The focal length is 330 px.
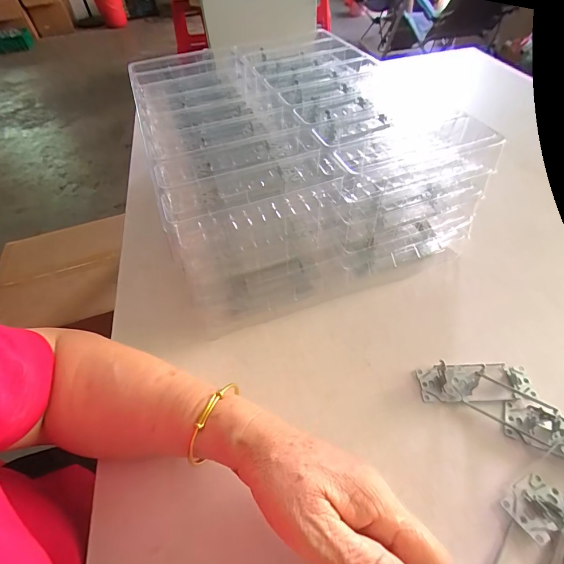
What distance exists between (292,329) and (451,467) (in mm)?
194

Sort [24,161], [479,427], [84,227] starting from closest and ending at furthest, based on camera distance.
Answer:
[479,427], [84,227], [24,161]

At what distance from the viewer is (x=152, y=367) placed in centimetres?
27.8

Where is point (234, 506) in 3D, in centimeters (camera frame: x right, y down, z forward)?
(-3.9, 18.7, 27.1)

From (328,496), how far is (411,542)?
0.164ft

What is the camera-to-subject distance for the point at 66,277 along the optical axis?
81.3 centimetres

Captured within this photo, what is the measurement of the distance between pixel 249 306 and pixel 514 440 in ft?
0.92

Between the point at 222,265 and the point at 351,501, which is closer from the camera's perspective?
the point at 351,501

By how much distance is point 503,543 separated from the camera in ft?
0.80

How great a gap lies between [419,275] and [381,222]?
0.09 m

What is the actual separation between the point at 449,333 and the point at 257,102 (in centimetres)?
37.6

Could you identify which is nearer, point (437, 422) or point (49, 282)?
point (437, 422)

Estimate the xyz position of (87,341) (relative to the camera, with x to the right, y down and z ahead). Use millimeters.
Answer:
(-178, 55, 299)

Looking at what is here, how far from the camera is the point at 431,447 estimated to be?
0.943ft

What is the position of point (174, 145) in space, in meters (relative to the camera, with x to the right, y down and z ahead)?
(-0.135, -0.171, 0.410)

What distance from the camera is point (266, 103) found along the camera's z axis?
0.43 metres

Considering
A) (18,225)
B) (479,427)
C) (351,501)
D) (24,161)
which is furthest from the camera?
(24,161)

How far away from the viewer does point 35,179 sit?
188.1cm

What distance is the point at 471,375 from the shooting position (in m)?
0.32

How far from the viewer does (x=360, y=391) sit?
32.3 cm

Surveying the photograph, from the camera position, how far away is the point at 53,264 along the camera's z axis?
93.4cm

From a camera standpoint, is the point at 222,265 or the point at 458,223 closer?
the point at 222,265

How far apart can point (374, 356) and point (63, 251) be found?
94.2 centimetres
